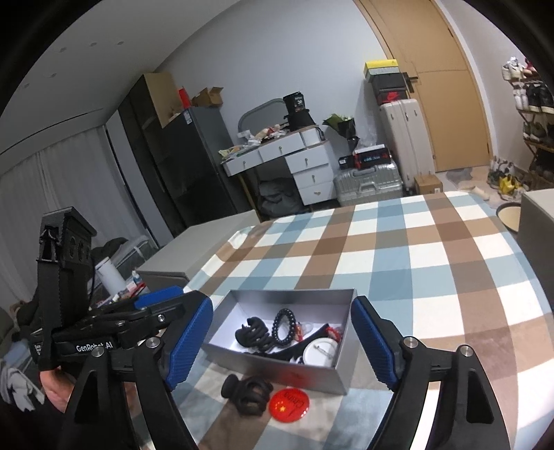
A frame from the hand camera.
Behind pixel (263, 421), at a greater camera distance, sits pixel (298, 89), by 155.3cm.
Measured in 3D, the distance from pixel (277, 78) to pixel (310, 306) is 225.5cm.
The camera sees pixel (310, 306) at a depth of 25.3cm.
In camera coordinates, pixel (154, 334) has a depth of 10.9cm.
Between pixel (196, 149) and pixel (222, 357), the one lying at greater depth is pixel (196, 149).
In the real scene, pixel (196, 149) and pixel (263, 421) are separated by 220.7cm, point to point.
